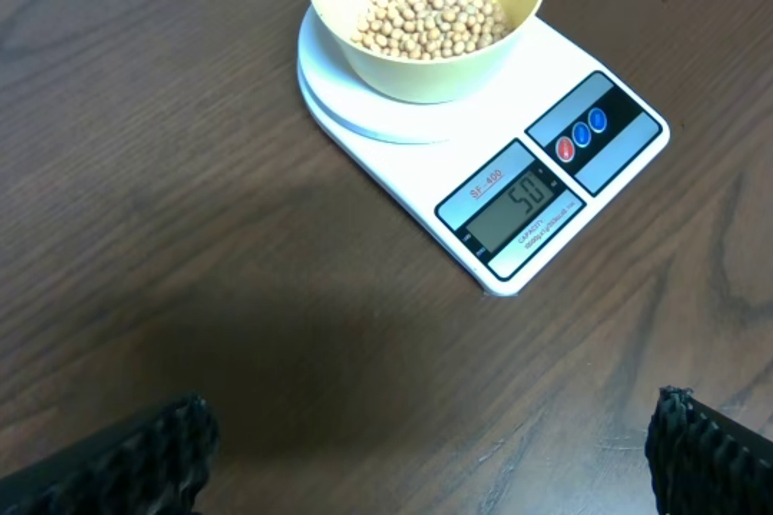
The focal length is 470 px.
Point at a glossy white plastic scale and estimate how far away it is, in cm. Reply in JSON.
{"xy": [421, 145], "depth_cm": 26.0}
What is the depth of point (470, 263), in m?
0.241
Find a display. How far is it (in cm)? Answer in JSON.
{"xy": [510, 212], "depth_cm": 25.1}
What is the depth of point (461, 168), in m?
0.256
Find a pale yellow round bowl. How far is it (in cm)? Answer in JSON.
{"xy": [437, 80], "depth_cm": 22.4}
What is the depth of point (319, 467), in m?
0.221
